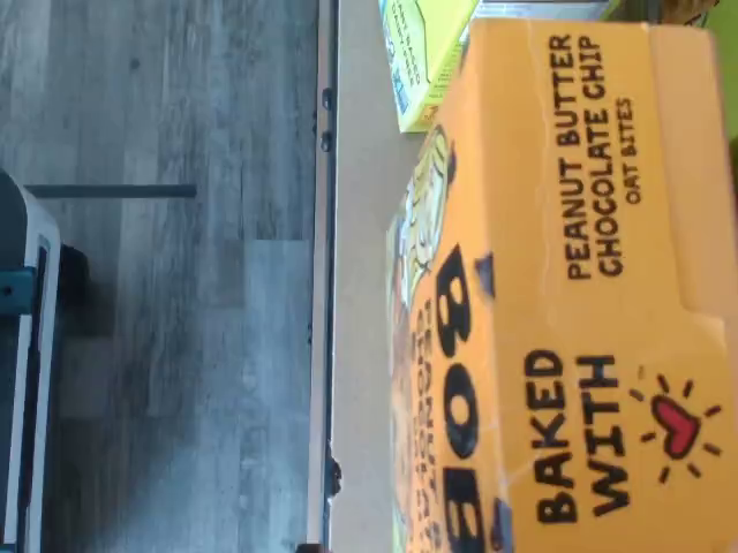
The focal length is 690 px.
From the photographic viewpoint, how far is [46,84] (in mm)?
1019

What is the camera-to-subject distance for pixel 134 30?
1050 mm

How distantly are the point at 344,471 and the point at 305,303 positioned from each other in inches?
29.26

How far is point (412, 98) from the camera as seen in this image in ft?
0.862

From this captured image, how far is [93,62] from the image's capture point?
1.033 m

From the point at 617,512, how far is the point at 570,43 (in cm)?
8.5

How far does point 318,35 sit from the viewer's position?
1.036 metres

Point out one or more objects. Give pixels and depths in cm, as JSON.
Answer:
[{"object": "grey wood floor", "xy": [150, 346], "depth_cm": 95.7}]

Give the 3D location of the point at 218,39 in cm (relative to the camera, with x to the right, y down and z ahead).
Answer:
(-24.3, -37.8, 105.9)

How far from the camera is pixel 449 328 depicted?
0.143 meters

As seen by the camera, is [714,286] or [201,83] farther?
[201,83]

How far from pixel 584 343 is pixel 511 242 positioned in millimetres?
22

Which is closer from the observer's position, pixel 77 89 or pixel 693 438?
pixel 693 438

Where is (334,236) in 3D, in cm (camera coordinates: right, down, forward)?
(-1.8, -2.1, 27.8)

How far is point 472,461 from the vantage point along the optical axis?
0.418ft

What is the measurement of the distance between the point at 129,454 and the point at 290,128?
1.685 ft

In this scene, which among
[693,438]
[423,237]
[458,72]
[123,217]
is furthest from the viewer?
[123,217]

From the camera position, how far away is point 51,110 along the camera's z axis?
1.012 m
